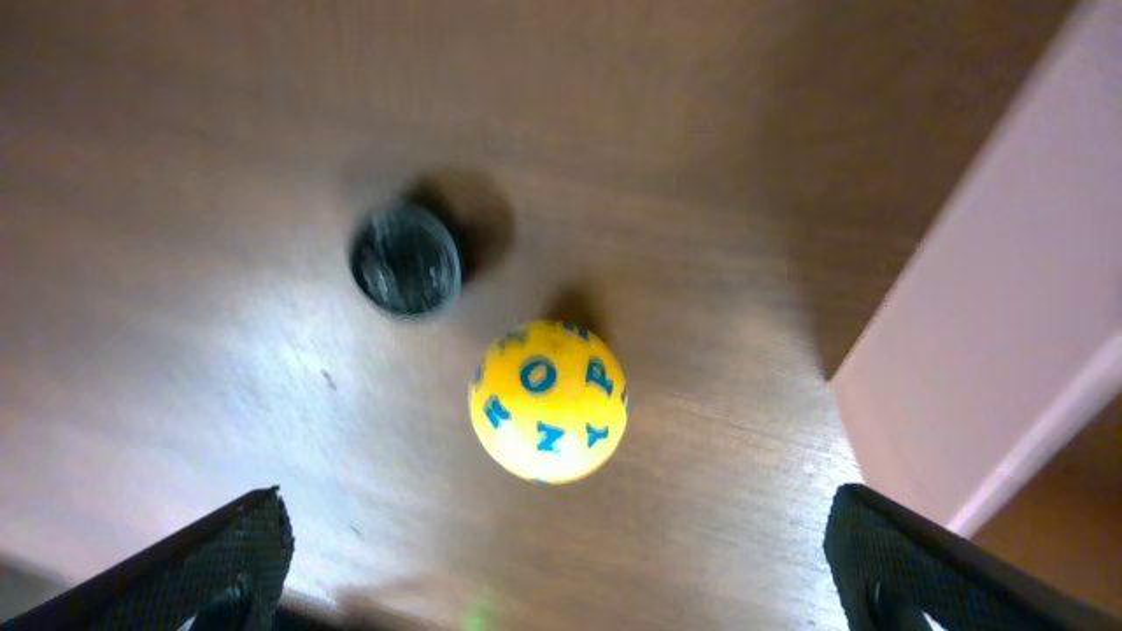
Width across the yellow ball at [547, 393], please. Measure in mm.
62 mm
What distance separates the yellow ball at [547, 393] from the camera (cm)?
20.8 cm
